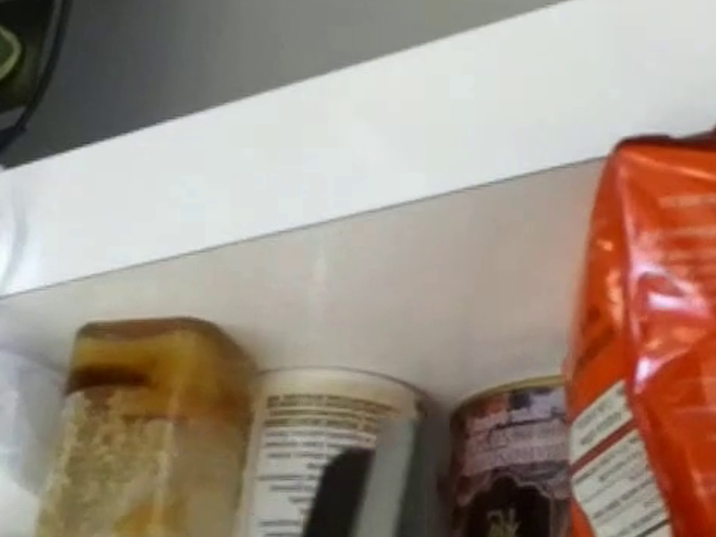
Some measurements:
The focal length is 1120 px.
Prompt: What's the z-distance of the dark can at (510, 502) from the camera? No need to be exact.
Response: 12 inches

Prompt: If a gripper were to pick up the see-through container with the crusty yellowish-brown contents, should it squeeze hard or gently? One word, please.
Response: Gently

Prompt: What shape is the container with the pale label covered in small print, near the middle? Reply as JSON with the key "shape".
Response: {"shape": "cylinder"}

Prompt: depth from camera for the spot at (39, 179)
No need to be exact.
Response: 12 inches

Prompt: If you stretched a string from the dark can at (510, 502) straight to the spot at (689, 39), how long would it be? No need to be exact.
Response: 6 inches

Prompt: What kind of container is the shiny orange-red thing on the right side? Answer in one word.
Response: Bag

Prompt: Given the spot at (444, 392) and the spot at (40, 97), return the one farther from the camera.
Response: the spot at (40, 97)

